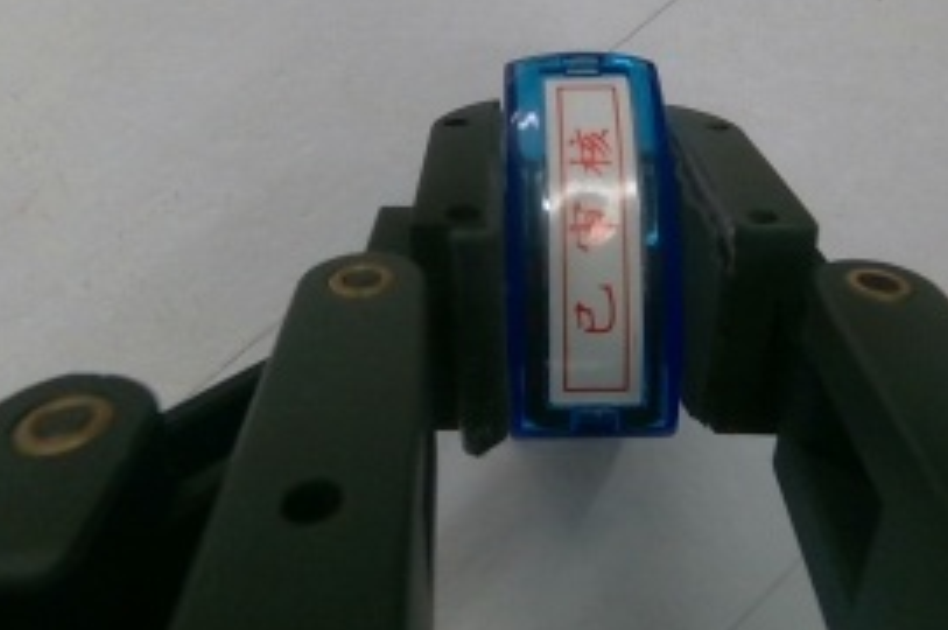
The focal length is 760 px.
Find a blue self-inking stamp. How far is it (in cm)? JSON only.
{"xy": [592, 183], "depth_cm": 8.5}
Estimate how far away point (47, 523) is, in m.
0.051
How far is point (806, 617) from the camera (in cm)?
12.7
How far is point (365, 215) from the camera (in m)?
0.142
